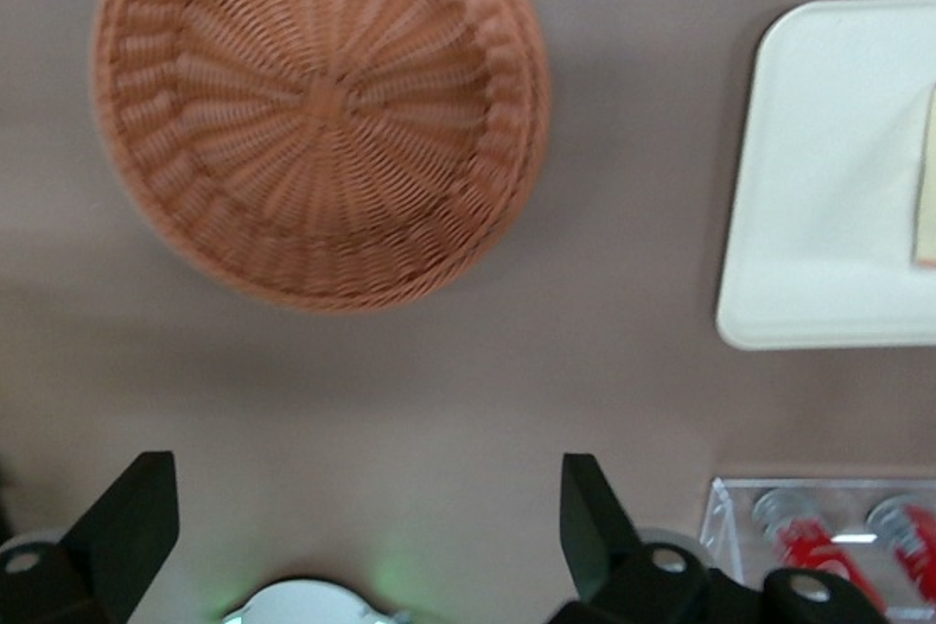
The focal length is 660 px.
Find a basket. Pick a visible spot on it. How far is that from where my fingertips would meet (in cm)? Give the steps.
Where the fingertips would meet: pixel (374, 463), depth ≈ 16.3 cm
Basket: pixel (322, 71), depth ≈ 44.8 cm
Ahead = object depth − fingertip depth = 44.8 − 16.3 = 28.5 cm
Right of the fingertips ≈ -5.6 cm
Down from the fingertips ≈ -17.7 cm
Distance = √(ahead² + right² + down²) = √(28.5² + (-5.6)² + (-17.7)²) = 34.0 cm
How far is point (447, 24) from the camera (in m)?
0.429
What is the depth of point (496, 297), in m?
0.532
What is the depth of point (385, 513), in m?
0.639
